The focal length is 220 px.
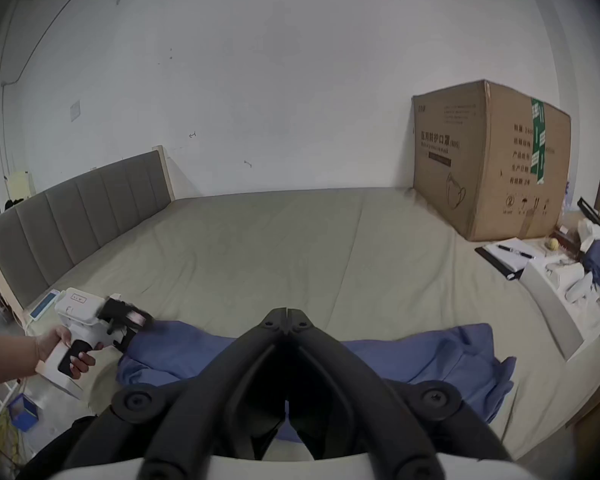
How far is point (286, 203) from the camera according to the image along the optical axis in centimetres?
96.5

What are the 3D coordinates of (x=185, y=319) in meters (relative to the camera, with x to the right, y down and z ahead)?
(-0.237, 0.174, 0.395)

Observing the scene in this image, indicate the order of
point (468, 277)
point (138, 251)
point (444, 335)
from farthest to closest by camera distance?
point (138, 251), point (468, 277), point (444, 335)

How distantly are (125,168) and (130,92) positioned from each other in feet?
2.258

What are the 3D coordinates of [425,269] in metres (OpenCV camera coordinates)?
(0.314, 0.079, 0.483)

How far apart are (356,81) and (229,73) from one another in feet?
2.214

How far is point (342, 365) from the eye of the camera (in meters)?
0.066

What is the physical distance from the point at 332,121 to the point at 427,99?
0.488m

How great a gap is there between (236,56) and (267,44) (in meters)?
0.178

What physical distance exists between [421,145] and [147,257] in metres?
1.281

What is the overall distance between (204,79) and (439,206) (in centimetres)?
136.2

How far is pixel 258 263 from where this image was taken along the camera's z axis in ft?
1.862

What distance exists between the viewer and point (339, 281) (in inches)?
19.03

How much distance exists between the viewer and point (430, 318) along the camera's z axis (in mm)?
357

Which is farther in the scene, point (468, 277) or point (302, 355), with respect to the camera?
point (468, 277)

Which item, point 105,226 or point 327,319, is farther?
point 105,226

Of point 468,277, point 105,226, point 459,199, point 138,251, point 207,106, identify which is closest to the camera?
point 468,277

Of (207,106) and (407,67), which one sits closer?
(407,67)

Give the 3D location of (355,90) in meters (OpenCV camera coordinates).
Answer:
(0.294, -0.736, 0.889)

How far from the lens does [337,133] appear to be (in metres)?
1.012

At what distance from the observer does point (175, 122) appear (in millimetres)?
1042

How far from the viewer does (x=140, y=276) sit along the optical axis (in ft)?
1.738

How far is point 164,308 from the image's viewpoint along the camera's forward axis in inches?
16.59
